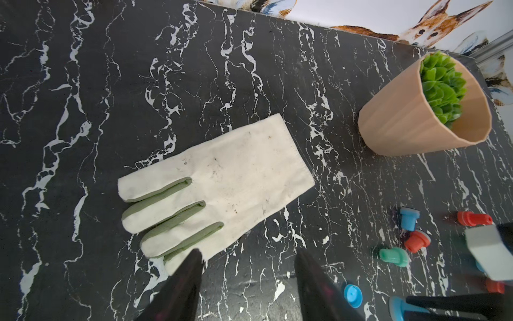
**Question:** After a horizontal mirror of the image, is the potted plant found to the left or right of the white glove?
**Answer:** left

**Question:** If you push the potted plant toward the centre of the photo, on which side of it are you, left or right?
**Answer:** right

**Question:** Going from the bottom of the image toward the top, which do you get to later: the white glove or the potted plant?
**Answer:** the potted plant

